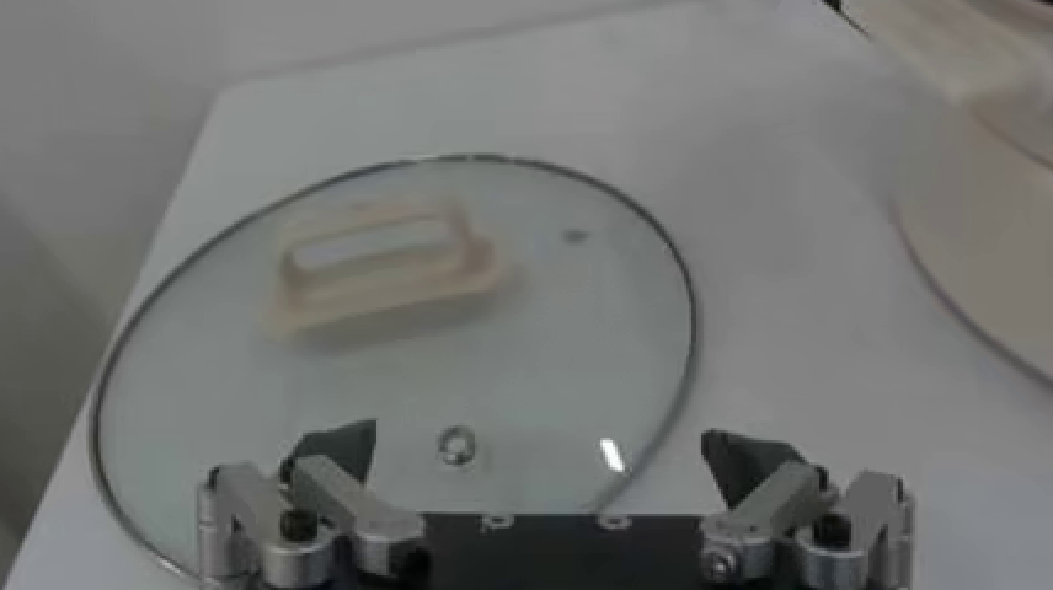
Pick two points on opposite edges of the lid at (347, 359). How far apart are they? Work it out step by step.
Actual size ≈ 27.8 cm
Edge pixels: (97, 399), (695, 304)
Size in pixels = √((695 - 97)² + (399 - 304)²) = 605 px
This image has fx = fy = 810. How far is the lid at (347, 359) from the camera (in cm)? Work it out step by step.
Distance from the camera = focal length × actual size / size in pixels = 810 × 27.8 / 605 = 37.2 cm
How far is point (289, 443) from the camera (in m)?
0.335
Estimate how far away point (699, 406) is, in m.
0.328
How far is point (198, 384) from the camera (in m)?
0.369
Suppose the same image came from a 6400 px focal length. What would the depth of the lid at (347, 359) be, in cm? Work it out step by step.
Distance from the camera = focal length × actual size / size in pixels = 6400 × 27.8 / 605 = 294.1 cm
